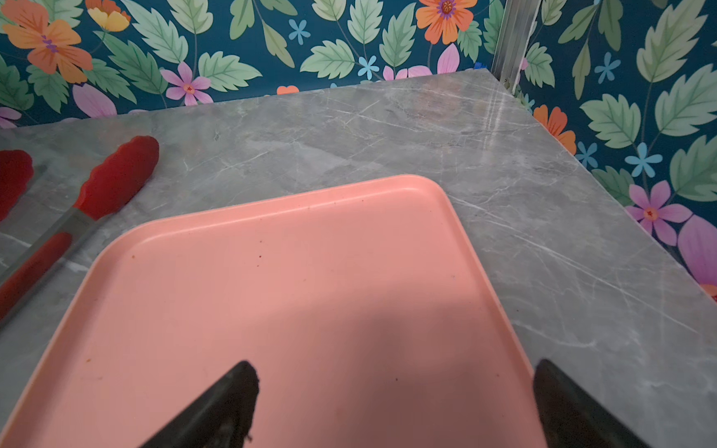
Of the two, the surface at (659, 89) and the surface at (227, 408), the one nearest the camera is the surface at (227, 408).
Between the surface at (281, 48) and the surface at (269, 209), the greater distance from the camera belongs to the surface at (281, 48).
The distance of the surface at (281, 48) from the surface at (553, 159) is about 36.2 centimeters.
The distance between the lens and the surface at (553, 159) is 25.7 centimeters.
Of the surface at (389, 294) and the surface at (633, 445), the shallower in depth is the surface at (633, 445).
